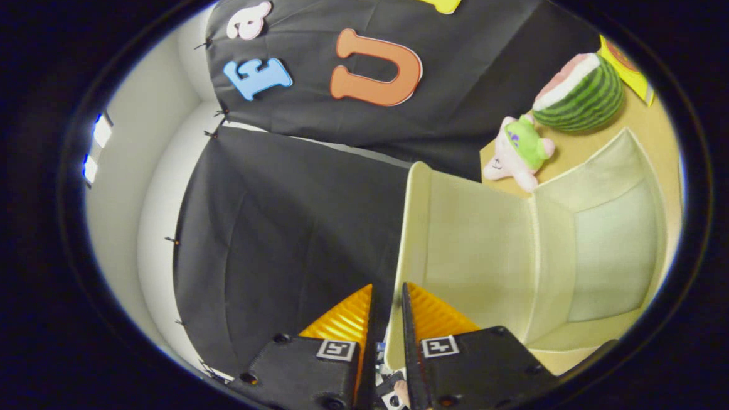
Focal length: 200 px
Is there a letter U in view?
Yes, there is an orange letter U on the black cloth.

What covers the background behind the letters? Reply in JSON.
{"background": "black cloth"}

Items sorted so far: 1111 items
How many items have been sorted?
1111 items

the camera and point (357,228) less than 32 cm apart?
no

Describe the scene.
A two-fingered gripper with orange tips is held over an open cream fabric bin. A pink and green plush toy and a watermelon-patterned object sit beside the bin. Black cloth covers much of the background, with colorful letters on it.

